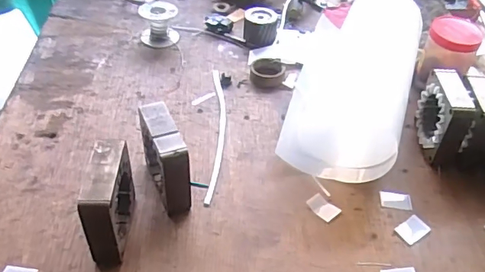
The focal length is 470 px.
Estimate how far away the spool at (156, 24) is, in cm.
61.3
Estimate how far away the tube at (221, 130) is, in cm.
50.4
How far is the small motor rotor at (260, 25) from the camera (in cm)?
63.0
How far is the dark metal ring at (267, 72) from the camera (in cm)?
57.8
